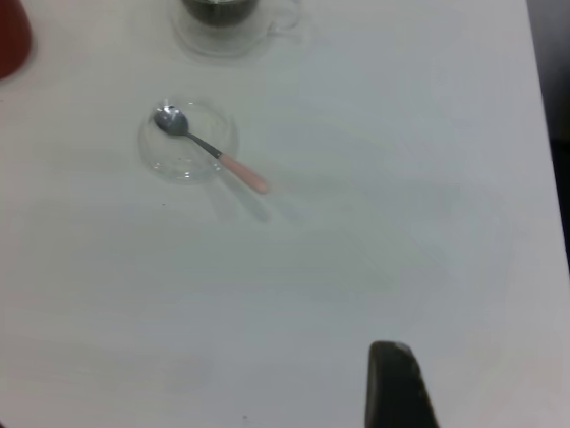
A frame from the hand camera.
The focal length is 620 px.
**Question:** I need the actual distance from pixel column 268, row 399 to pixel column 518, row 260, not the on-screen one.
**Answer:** approx. 23.4 centimeters

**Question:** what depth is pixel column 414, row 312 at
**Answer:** approx. 48.5 centimeters

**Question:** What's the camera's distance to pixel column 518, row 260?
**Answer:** approx. 51.5 centimeters

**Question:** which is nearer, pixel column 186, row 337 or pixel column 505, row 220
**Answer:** pixel column 186, row 337

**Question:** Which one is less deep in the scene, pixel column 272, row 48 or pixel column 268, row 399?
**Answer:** pixel column 268, row 399

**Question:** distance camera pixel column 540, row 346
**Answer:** approx. 48.1 centimeters

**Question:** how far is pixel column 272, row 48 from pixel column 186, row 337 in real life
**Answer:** approx. 29.5 centimeters

